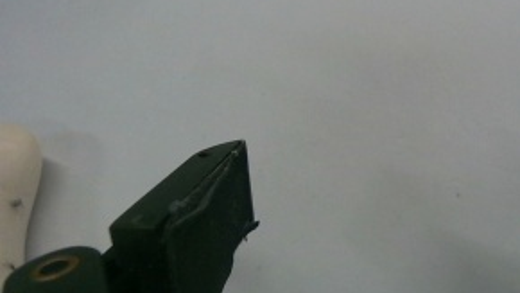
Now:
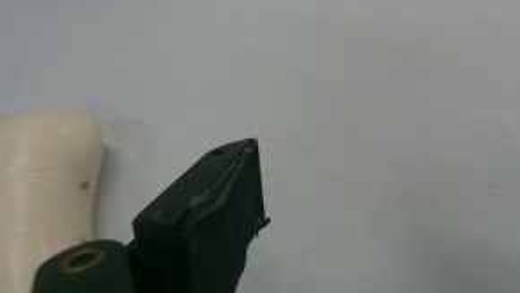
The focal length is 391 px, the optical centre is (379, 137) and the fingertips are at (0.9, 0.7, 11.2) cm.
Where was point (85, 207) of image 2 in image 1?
[14, 228]
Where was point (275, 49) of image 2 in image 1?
[239, 59]
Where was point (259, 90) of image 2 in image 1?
[220, 101]
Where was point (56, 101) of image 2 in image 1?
out of view
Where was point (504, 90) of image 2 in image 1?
[491, 98]
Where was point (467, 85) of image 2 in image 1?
[450, 93]
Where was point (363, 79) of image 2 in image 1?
[335, 89]
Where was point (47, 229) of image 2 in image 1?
out of view
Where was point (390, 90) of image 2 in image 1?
[364, 100]
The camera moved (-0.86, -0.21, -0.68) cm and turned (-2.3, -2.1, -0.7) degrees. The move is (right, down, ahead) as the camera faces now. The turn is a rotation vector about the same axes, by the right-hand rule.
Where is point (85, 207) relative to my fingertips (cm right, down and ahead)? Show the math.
Match in image 1: (14, 228)
Lens distortion: small
With the camera's turn undone = (14, 228) rotated by (2.3, 2.1, 0.7) degrees = (42, 205)
Shift in x = 42 − 85 = -43 px
Pixels from centre = 42 − 379 = -337 px
Depth = (focal length × move right − pixels from centre × move ahead) / shift = (391 × (-0.86) − (-337) × (-0.68)) / (-43) = (-336.26 − 229.16) / (-43) = -565.42 / (-43) = 13.1 cm
Right of the camera ≈ -10.0 cm
Down from the camera ≈ 2.4 cm
From the fingertips = (right, down, depth) − fingertips = (-10.0, 2.4, 13.1) − (0.9, 0.7, 11.2) = (-10.9, 1.7, 1.9) cm
Is that point where the fingertips would close? no
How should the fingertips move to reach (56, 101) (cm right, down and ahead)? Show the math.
Match in image 1: out of view, so can't triangulate
Depth ≈ 17.0 cm
Right of the camera ≈ -14.2 cm
Down from the camera ≈ -1.6 cm
From the fingertips = (right, down, depth) − fingertips = (-14.2, -1.6, 17.0) − (0.9, 0.7, 11.2) = (-15.1, -2.3, 5.8) cm
Is that point where the fingertips would close? no
